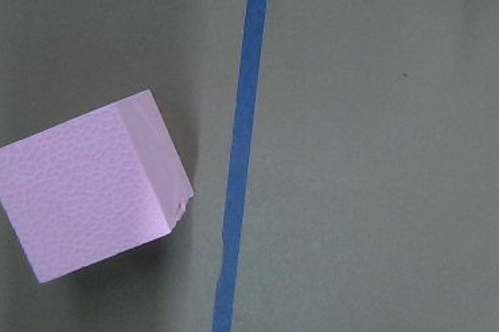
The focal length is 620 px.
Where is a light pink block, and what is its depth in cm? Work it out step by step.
Position in the image: (89, 188)
Edges: (10, 221), (177, 153)
Size in the image = √((177 − 10)² + (221 − 153)²) = 180 px
Actual size ≈ 8.2 cm
Depth = focal length × actual size / size in the image = 620 × 8.2 / 180 = 28.2 cm
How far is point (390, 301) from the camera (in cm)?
34.3
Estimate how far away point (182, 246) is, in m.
0.333
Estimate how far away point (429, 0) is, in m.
0.325
